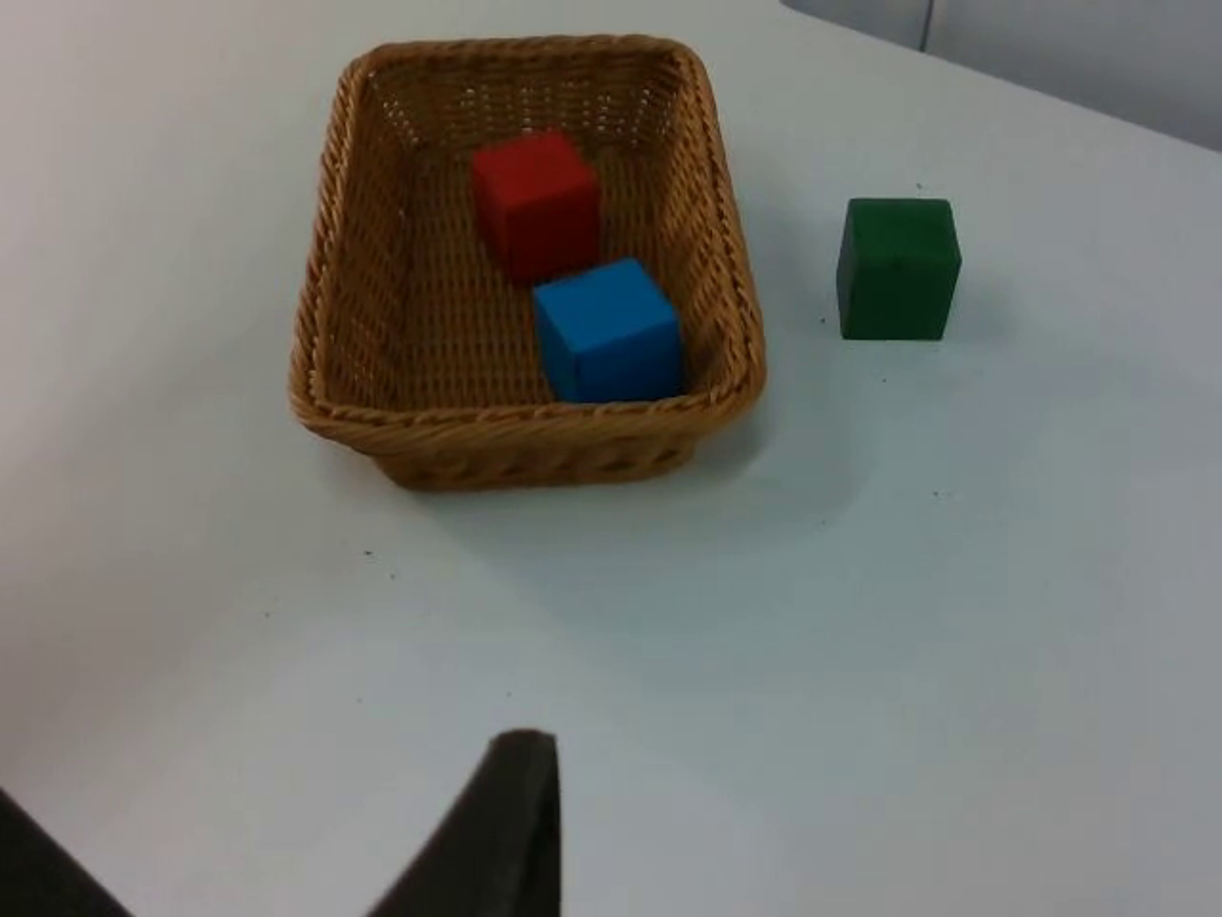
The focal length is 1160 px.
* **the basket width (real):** 19.6 centimetres.
